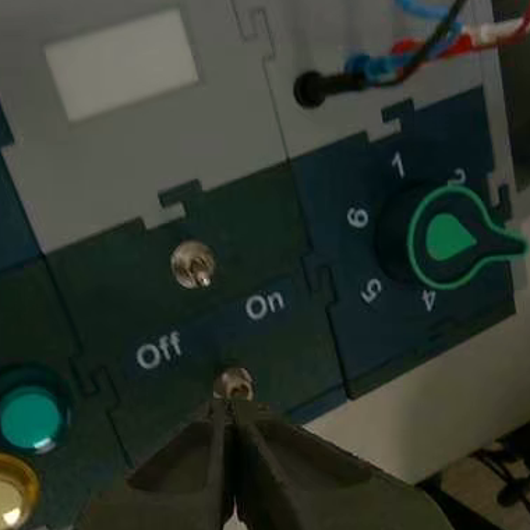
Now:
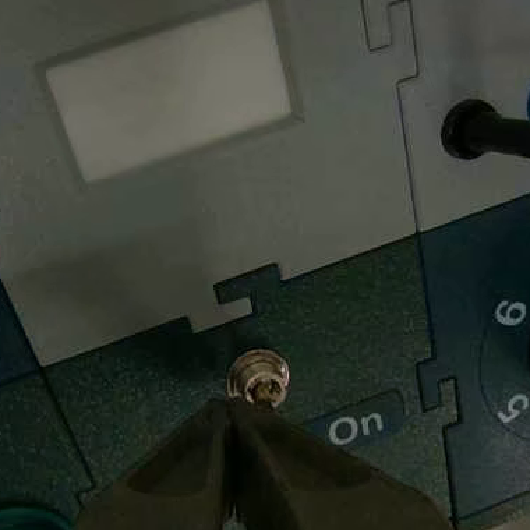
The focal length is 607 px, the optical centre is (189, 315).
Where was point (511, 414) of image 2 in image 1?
[370, 295]
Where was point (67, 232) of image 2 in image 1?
[60, 154]
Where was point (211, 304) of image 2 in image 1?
[157, 208]
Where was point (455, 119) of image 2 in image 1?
[300, 82]
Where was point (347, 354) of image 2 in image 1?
[252, 247]
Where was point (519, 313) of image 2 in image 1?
[363, 218]
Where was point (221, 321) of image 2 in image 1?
[164, 221]
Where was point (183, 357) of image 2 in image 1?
[140, 247]
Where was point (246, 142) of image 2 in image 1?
[172, 96]
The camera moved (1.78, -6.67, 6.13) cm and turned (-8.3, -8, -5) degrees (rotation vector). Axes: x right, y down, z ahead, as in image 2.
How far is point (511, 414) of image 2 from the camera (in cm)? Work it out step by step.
In image 1: (370, 295)
Lens distortion: small
With the camera's turn undone = (370, 295) rotated by (8.3, 8, 5) degrees = (475, 223)
Parallax in y = 223 − 414 = -191 px
Pixels from centre = 223 − 315 = -92 px
Depth = (focal length × move down − pixels from centre × move ahead) ÷ parallax = (607 × (-6.67) − (-92) × 6.13) ÷ (-191) = (-4048.69 − (-563.96)) ÷ (-191) = -3484.73 ÷ (-191) = 18.2 cm
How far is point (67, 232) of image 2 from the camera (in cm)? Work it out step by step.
In image 1: (60, 154)
Lens distortion: small
With the camera's turn undone = (60, 154) rotated by (8.3, 8, 5) degrees = (161, 52)
Parallax in y = 52 − 232 = -180 px
Pixels from centre = 52 − 315 = -263 px
Depth = (focal length × move down − pixels from centre × move ahead) ÷ parallax = (607 × (-6.67) − (-263) × 6.13) ÷ (-180) = (-4048.69 − (-1612.19)) ÷ (-180) = -2436.5 ÷ (-180) = 13.5 cm
